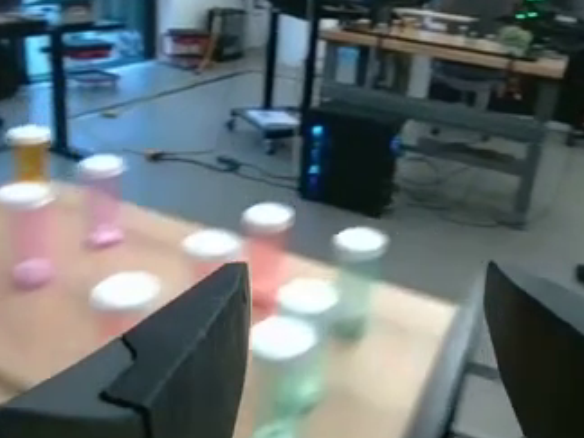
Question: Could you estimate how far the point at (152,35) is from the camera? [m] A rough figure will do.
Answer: 5.2

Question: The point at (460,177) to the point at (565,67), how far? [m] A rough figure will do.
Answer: 1.0

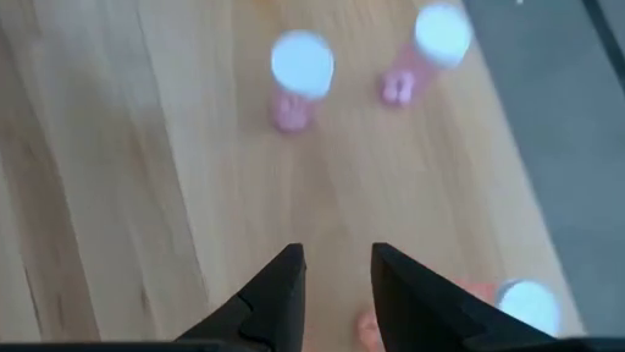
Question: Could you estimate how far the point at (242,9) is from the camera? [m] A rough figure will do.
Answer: 0.2

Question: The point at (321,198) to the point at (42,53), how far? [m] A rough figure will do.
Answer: 0.3

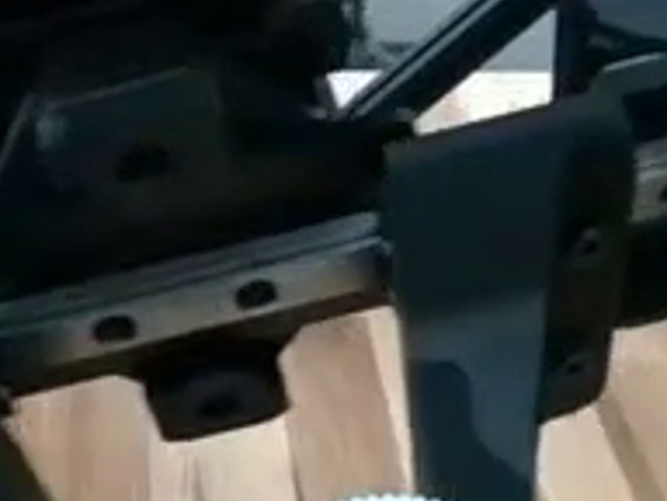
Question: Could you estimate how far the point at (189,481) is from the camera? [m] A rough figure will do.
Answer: 0.4

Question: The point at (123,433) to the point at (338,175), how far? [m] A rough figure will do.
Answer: 0.3

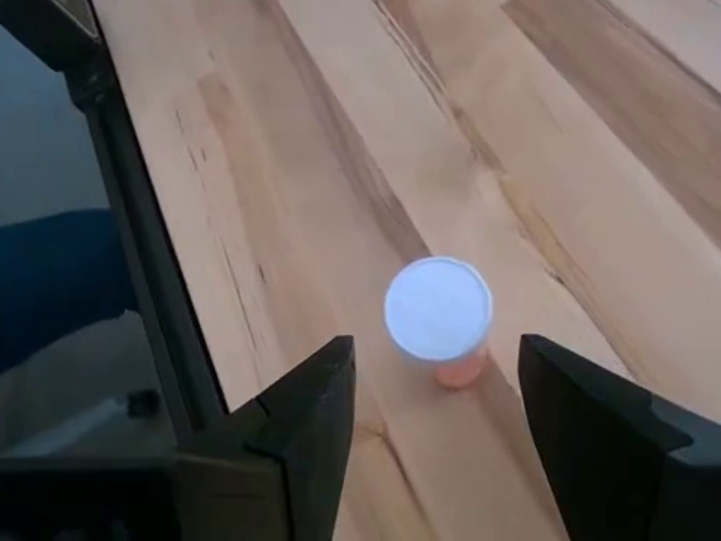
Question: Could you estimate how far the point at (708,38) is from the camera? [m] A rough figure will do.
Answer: 0.2

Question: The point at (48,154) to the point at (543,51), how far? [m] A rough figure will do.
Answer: 1.4

